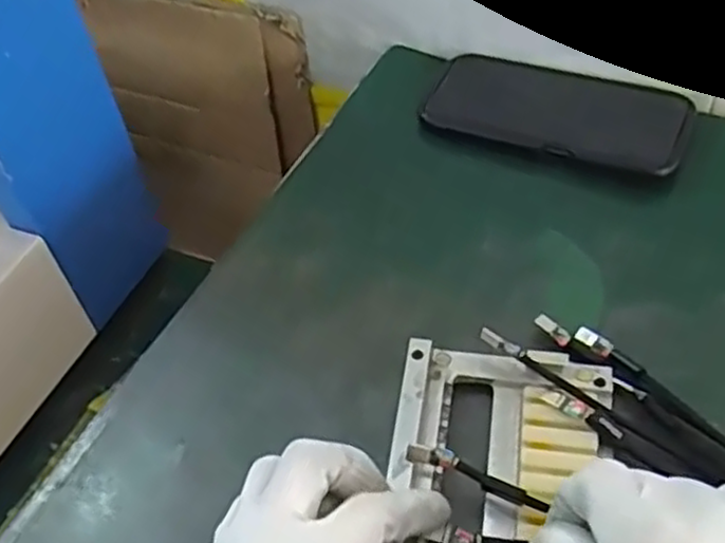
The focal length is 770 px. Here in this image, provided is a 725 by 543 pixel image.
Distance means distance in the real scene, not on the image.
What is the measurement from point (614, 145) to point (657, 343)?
0.151 m

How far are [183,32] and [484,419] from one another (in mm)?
536

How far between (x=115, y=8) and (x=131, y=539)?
20.94 inches

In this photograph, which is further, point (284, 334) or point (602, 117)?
point (602, 117)

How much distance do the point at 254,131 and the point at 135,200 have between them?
20.4 cm

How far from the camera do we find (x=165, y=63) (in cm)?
75.7

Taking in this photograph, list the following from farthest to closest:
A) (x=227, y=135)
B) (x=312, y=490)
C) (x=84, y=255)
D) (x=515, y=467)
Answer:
(x=227, y=135) > (x=84, y=255) > (x=515, y=467) > (x=312, y=490)

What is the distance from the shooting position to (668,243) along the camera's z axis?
446mm

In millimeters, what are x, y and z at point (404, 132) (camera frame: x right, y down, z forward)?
(28, -93, 516)

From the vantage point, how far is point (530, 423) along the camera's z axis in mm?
363

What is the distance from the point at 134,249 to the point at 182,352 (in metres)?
0.265

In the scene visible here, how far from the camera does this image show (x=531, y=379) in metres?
0.376

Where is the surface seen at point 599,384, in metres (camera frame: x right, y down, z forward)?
(0.115, 0.054, 0.372)

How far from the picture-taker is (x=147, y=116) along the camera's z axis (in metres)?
0.770

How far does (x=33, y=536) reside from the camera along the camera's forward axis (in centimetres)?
34.8

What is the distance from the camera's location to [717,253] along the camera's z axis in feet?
1.448

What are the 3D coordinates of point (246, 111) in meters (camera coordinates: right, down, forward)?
(-0.119, -0.165, 0.790)

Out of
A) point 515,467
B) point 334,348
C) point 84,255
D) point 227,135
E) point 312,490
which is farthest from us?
point 227,135

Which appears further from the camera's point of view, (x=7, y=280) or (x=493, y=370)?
(x=7, y=280)

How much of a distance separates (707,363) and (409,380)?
0.150 meters

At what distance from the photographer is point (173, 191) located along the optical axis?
790 mm

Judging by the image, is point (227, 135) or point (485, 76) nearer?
point (485, 76)

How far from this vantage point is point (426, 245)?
0.448 metres
